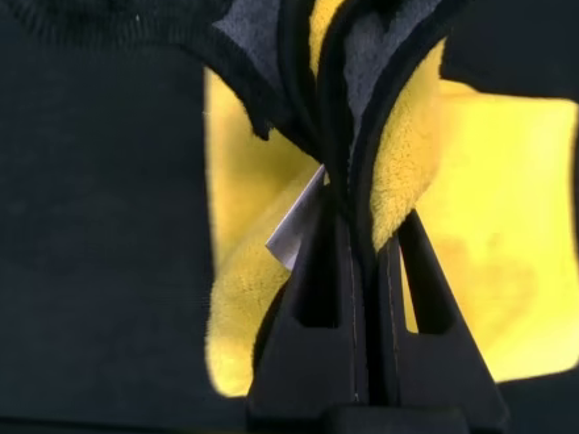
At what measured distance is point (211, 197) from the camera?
19.5 cm

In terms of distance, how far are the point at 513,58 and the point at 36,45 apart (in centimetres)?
23.3

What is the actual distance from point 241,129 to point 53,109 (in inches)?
3.29

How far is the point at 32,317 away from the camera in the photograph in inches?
7.17

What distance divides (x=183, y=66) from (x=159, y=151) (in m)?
0.043

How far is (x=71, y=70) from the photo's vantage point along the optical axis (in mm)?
198

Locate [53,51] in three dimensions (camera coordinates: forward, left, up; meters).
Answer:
(0.198, 0.106, 0.075)

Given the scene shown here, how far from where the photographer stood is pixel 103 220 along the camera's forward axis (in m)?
0.190

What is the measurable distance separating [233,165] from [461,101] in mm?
106

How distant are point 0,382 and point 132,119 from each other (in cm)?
12.1

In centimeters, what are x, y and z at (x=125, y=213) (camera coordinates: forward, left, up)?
(19.1, 7.1, 0.1)

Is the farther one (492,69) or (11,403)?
(492,69)

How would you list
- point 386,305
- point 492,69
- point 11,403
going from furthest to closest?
1. point 492,69
2. point 11,403
3. point 386,305

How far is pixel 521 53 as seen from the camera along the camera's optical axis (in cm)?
21.6

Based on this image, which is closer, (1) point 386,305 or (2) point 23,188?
(1) point 386,305

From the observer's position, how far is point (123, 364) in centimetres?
18.2

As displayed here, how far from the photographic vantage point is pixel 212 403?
0.183 m

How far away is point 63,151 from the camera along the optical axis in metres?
0.193

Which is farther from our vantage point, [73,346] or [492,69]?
[492,69]

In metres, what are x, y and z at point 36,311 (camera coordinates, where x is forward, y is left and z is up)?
(0.183, 0.104, -0.039)

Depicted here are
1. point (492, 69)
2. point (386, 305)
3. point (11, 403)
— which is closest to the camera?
point (386, 305)

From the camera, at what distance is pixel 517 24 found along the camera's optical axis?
218 millimetres

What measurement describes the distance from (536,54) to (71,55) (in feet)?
0.760
